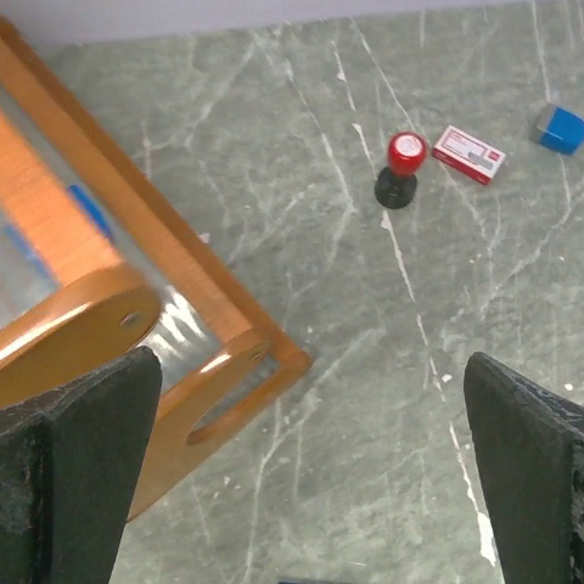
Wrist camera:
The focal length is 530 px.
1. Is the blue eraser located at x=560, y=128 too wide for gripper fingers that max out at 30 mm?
Yes.
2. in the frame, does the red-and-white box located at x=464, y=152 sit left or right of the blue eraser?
Left.
